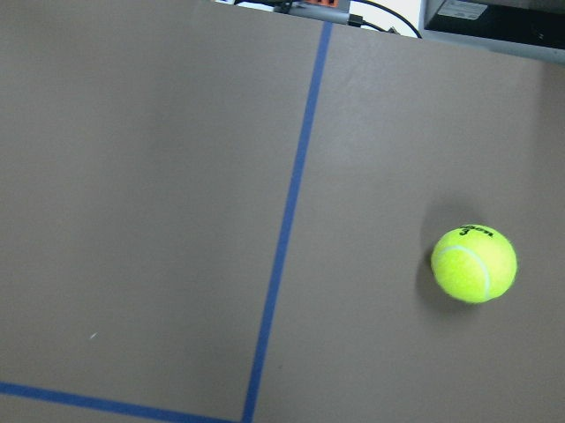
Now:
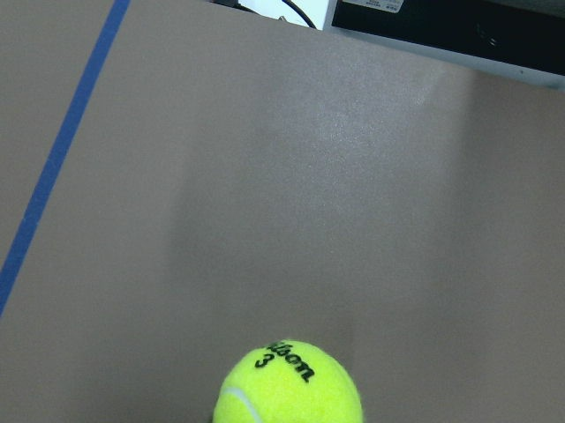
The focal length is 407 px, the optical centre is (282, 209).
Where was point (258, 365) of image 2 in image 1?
[462, 234]
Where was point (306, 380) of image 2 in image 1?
[491, 236]
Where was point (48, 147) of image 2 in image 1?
[295, 131]
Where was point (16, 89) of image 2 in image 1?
[268, 96]
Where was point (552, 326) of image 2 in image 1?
out of view
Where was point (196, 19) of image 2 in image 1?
[370, 42]
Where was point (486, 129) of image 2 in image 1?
[552, 97]
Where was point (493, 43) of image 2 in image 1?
[541, 37]
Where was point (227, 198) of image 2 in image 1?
[407, 152]
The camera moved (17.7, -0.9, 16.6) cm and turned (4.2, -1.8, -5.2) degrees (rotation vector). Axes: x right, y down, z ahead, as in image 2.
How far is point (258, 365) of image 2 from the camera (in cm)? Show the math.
Same point in image 1: (462, 234)
Lens distortion: small
Corrected for the turn = (462, 234) rotated by (-4.2, 1.8, 5.2) degrees = (475, 282)
Parallax in x = 475 - 258 = 217 px
Pixels from centre = 475 - 282 = 193 px
Depth = (focal length · move right - pixels from centre · move ahead) / parallax = (407 · 17.7 - 193 · 16.6) / 217 = (7203.9 - 3203.8) / 217 = 4000.1 / 217 = 18.4 cm
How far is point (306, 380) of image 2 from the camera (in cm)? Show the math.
Same point in image 1: (491, 236)
Lens distortion: small
Corrected for the turn = (491, 236) rotated by (-4.2, 1.8, 5.2) degrees = (505, 287)
Parallax in x = 505 - 306 = 199 px
Pixels from centre = 505 - 282 = 223 px
Depth = (focal length · move right - pixels from centre · move ahead) / parallax = (407 · 17.7 - 223 · 16.6) / 199 = (7203.9 - 3701.8) / 199 = 3502.1 / 199 = 17.6 cm
